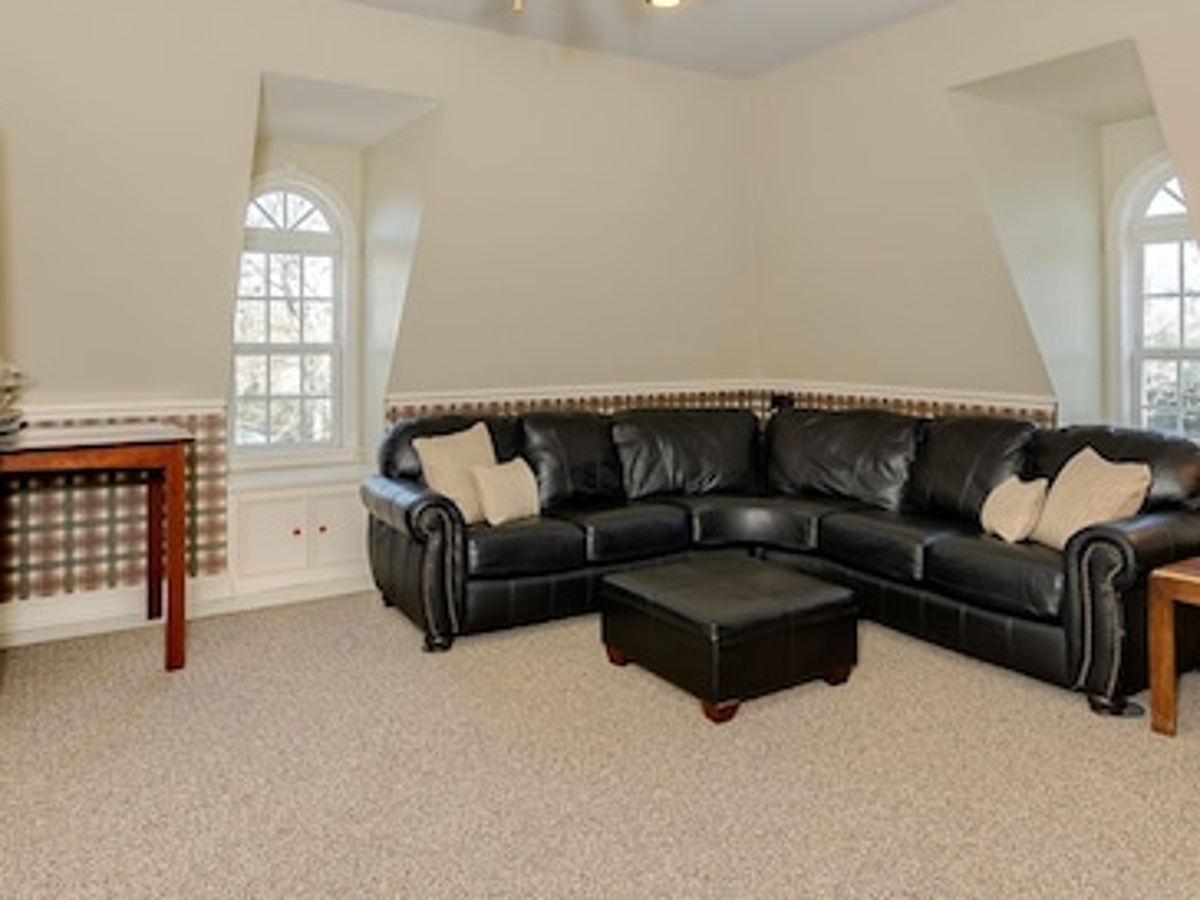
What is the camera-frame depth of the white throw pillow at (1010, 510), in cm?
390.8
